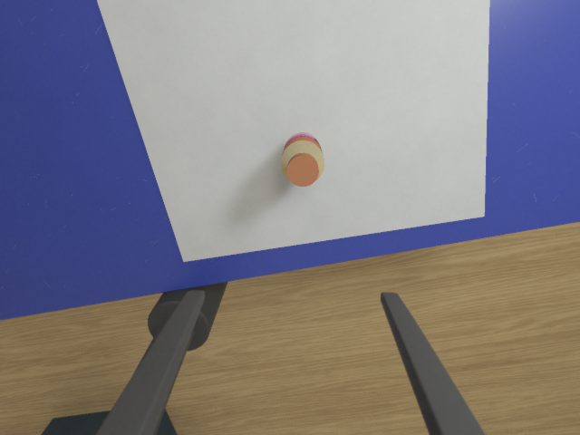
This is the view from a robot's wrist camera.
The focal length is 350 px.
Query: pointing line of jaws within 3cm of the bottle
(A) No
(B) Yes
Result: B
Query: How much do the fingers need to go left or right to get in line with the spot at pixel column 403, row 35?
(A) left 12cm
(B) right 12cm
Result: B
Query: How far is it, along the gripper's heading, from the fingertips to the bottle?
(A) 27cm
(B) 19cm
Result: B
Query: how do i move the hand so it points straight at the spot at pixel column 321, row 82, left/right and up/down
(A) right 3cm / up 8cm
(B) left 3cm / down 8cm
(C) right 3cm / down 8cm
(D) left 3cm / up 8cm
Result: A
